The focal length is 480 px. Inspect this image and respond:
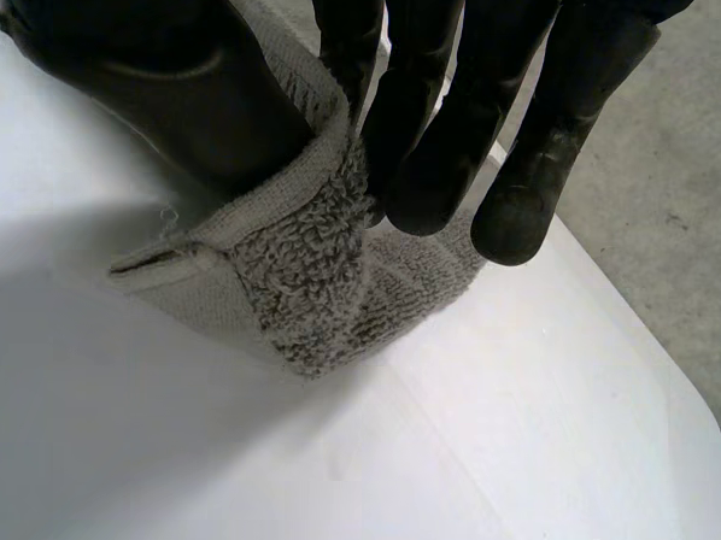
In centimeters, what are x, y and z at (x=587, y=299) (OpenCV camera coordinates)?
(26.5, 3.4, 55.4)

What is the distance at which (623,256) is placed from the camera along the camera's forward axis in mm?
637

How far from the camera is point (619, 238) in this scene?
634 mm

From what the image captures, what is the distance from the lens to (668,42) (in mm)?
558

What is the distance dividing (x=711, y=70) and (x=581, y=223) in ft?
0.734

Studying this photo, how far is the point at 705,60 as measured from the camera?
1.791 feet

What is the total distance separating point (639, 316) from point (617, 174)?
0.196 metres

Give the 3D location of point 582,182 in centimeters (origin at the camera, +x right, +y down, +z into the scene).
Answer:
(30.0, -11.8, 63.9)

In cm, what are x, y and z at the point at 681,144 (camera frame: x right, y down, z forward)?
(39.3, -15.4, 57.6)

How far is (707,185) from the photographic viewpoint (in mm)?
574

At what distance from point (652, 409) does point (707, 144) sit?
0.322m

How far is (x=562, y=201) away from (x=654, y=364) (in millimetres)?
238

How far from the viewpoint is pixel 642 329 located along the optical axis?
622 mm

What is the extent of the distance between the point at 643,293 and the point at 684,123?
220 mm

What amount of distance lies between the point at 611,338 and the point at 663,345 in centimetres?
16.0

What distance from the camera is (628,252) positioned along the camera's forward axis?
24.91 inches

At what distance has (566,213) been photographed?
65.8 centimetres

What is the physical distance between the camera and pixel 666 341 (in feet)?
2.086
